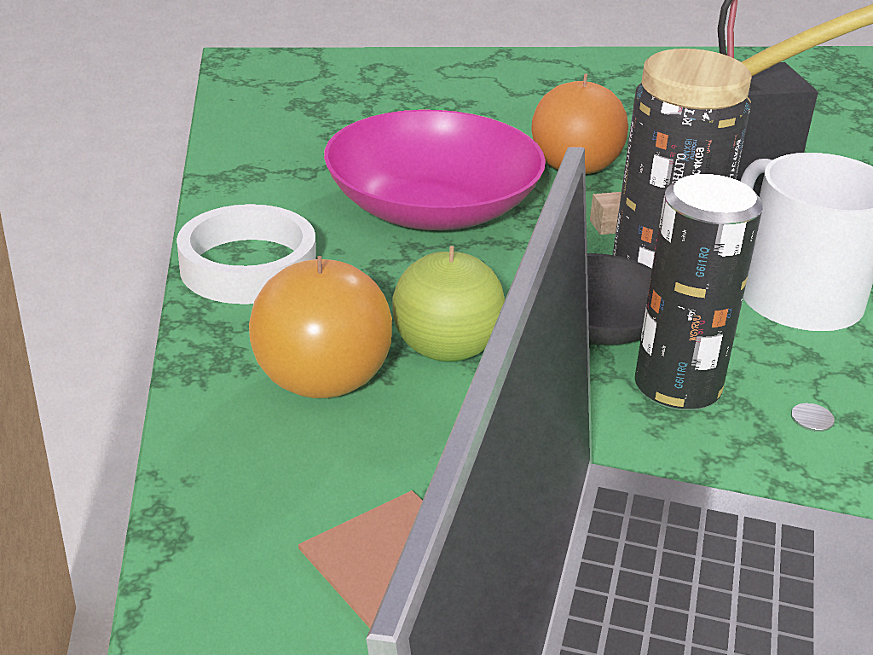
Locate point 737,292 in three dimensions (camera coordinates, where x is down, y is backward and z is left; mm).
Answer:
(-19, -658, -167)

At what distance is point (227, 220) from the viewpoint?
83.6 cm

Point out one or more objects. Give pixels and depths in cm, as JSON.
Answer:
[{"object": "jar", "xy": [679, 136], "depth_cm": 74.0}, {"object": "coin", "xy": [812, 417], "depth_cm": 69.9}]

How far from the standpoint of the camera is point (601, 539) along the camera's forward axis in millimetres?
592

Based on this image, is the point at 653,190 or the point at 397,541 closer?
the point at 397,541

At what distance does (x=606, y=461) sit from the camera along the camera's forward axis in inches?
26.06

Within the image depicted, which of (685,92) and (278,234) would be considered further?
(278,234)

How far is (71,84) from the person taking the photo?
3.01 metres

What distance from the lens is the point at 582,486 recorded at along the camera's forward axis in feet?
2.00

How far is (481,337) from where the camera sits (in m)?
0.71

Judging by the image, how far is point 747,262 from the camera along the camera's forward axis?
0.65 metres

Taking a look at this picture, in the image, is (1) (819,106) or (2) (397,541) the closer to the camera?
(2) (397,541)

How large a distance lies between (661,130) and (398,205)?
18.7 cm

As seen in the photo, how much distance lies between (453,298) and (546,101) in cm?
29.2

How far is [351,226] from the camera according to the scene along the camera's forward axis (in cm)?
87.2

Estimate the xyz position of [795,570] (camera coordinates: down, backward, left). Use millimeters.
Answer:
(119, -579, -176)

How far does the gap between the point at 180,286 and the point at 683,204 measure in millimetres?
347

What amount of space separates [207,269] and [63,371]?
1.33 metres
